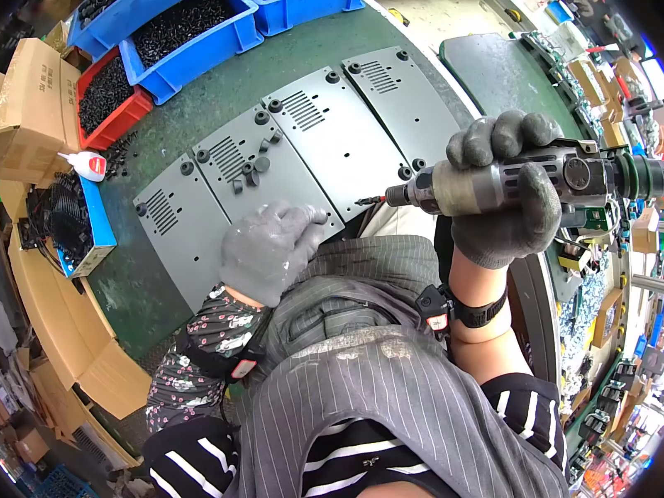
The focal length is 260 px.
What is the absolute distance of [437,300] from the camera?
0.835 feet

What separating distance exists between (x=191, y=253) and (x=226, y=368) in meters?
0.15

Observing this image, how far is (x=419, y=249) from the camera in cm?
47.8

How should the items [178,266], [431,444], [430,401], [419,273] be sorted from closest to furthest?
[431,444]
[430,401]
[178,266]
[419,273]

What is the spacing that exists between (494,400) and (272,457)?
21.3 cm

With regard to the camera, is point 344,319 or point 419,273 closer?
point 344,319

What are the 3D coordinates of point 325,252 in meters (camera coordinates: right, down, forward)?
(-0.012, 0.007, 0.496)

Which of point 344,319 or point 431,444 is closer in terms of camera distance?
point 431,444

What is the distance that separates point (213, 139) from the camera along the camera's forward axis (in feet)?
0.96

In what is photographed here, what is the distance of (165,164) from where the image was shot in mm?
296

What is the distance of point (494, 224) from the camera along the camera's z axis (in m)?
0.15

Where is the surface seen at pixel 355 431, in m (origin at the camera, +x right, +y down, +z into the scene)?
(0.022, 0.153, 0.175)

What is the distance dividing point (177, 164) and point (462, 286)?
37.8cm

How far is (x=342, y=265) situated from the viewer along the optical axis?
1.611 feet

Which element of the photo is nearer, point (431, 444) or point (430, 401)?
point (431, 444)

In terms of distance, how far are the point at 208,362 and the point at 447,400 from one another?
0.824 feet

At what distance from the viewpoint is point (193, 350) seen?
23.4cm

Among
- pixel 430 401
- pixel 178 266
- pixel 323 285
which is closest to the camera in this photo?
pixel 430 401

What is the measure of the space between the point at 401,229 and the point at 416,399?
34.9 centimetres

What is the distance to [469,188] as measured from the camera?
145 millimetres

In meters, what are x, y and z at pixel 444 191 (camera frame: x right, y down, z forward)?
(0.077, -0.039, 0.160)

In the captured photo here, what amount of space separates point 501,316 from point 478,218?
0.569ft

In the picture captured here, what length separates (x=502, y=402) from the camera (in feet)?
0.57
